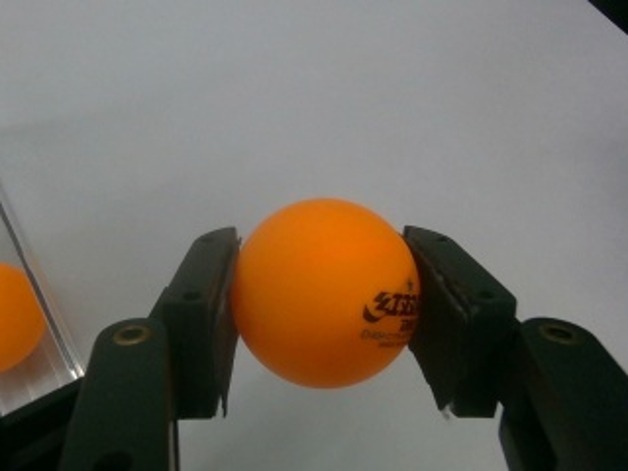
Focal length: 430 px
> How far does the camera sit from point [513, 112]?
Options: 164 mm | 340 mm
340 mm
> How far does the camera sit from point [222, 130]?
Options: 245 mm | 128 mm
245 mm
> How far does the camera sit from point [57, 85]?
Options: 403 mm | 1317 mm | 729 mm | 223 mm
223 mm
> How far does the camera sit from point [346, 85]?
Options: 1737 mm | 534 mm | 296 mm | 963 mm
296 mm
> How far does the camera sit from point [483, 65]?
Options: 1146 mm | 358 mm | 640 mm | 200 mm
358 mm
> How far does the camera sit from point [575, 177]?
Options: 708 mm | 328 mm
328 mm
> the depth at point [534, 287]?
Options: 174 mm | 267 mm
267 mm
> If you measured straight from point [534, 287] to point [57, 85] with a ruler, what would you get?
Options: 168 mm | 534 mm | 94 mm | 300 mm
300 mm
